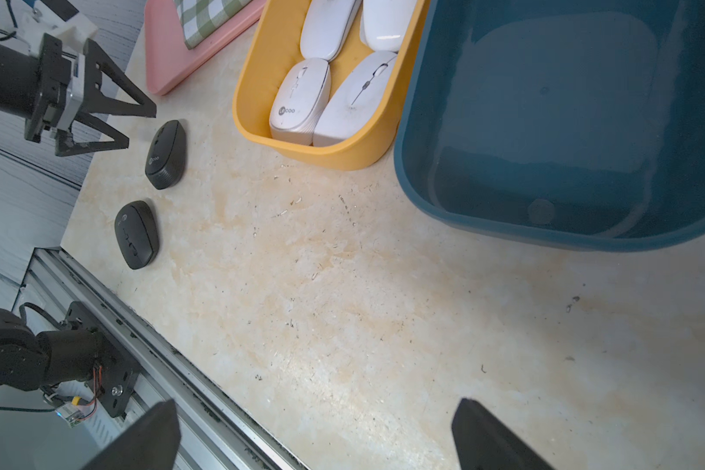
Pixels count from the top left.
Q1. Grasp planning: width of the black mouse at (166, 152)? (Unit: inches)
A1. Approx. 2.0 in.

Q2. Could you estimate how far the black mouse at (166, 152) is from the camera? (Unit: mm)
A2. Approx. 381 mm.

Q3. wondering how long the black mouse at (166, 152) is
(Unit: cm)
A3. Approx. 9.1 cm.

